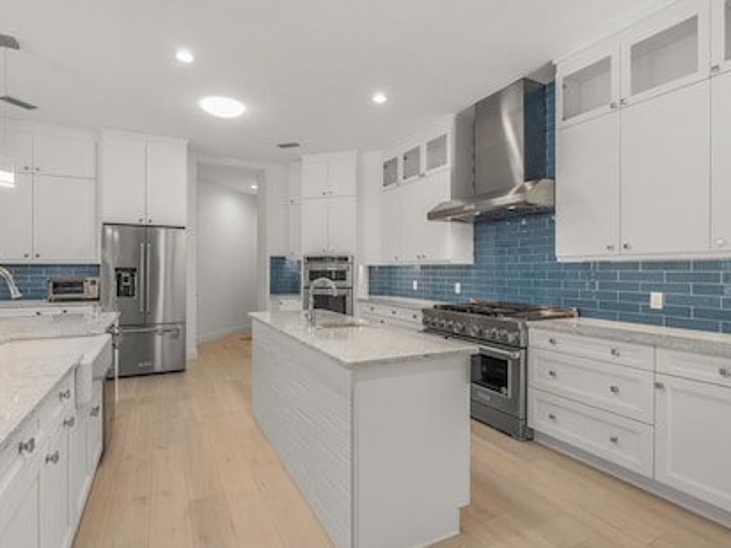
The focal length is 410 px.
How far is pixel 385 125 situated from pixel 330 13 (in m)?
2.07

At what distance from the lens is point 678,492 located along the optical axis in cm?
224

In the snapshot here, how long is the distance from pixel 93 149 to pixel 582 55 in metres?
4.94

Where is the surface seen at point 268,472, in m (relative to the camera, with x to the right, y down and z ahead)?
(-0.60, 1.23, 2.54)

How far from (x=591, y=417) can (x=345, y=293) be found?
10.8ft

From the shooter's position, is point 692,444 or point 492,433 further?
point 492,433

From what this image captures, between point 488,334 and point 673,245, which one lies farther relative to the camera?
point 488,334

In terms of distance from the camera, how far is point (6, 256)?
4.28 metres

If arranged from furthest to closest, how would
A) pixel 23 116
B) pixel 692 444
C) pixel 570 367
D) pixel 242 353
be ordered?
1. pixel 242 353
2. pixel 23 116
3. pixel 570 367
4. pixel 692 444

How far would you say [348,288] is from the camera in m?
5.41

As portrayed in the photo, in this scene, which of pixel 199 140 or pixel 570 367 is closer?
pixel 570 367

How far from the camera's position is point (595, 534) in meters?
1.99

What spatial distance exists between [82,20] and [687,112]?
143 inches

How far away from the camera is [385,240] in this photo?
5.27 m

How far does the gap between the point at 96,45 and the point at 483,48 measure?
2716mm

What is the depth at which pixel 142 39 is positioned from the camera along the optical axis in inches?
109

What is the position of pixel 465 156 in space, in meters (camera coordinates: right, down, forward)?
(0.99, -1.17, 4.20)

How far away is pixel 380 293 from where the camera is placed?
5866 millimetres

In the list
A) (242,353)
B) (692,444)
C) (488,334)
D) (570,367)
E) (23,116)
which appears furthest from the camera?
(242,353)

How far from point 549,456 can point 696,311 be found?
1283 millimetres

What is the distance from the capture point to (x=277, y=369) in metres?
2.72

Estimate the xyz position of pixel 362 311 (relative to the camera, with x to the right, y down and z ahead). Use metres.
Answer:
(-0.05, 0.49, 5.41)

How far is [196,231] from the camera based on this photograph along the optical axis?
6.27 metres
